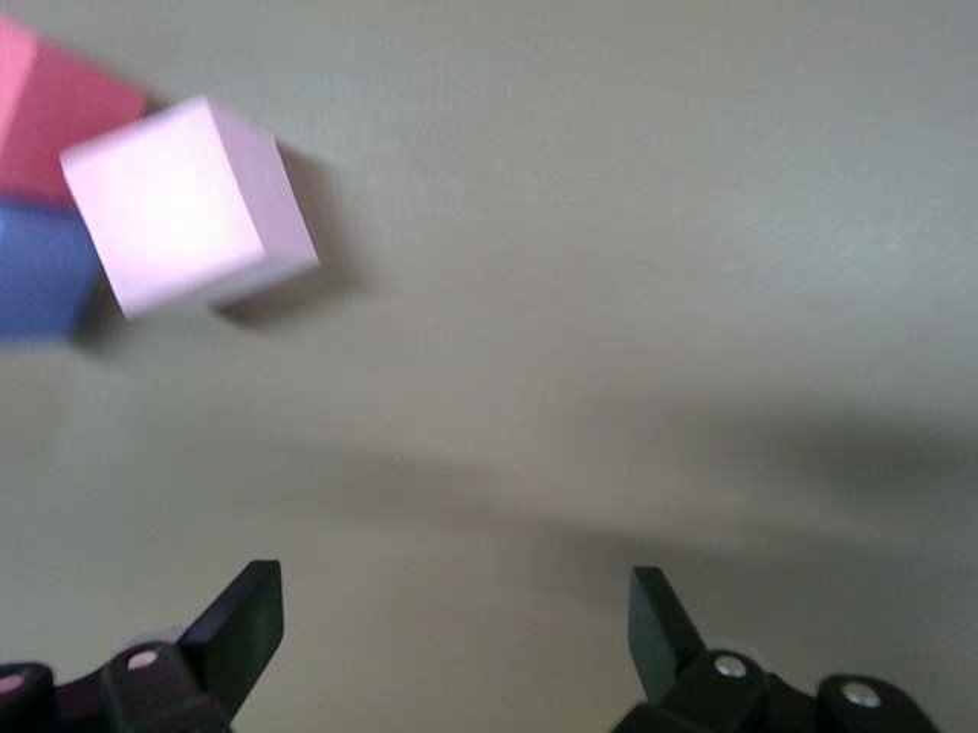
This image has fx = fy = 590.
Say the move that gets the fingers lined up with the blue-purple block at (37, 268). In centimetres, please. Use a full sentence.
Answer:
Move 19.1 cm to the left and 10.0 cm up to align with the blue-purple block at (37, 268).
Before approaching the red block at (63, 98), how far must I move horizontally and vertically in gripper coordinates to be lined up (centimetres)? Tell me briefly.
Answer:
Move 16.5 cm to the left and 16.7 cm up.
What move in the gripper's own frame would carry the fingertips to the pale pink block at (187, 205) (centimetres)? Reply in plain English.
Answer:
Estimate: 10.6 cm to the left, 12.0 cm up and 7.0 cm forward.
